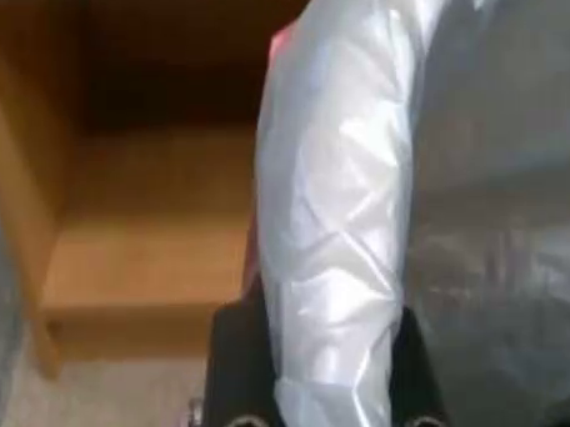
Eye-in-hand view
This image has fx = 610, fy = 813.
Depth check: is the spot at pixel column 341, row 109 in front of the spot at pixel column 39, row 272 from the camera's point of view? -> Yes.
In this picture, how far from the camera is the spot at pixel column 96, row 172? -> About 23.2 inches.
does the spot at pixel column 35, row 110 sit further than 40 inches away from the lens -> No.
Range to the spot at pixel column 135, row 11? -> About 26.7 inches.
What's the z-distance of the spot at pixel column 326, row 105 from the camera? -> About 4.3 inches.
